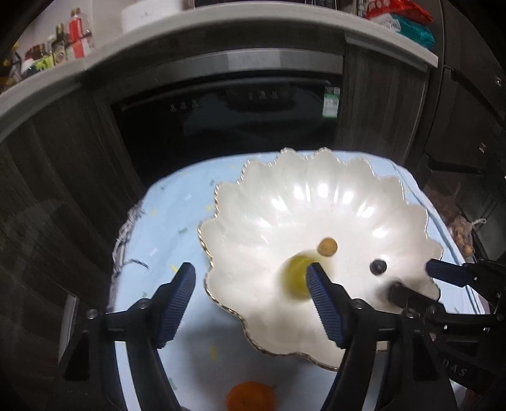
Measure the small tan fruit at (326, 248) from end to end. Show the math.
Real size: about 2.4 cm
Edge pixels: (322, 256), (333, 238)
Size in pixels = sqrt((333 - 322)^2 + (256 - 238)^2) = 21 px
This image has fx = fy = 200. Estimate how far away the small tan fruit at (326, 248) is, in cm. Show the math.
Depth = focal length * real size / size in pixels = 200 * 2.4 / 21 = 22.9 cm
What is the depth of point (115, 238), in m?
0.434
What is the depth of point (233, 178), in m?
0.343
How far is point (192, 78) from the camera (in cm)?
33.4
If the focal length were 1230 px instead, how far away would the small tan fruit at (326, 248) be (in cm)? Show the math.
Depth = focal length * real size / size in pixels = 1230 * 2.4 / 21 = 140.6 cm
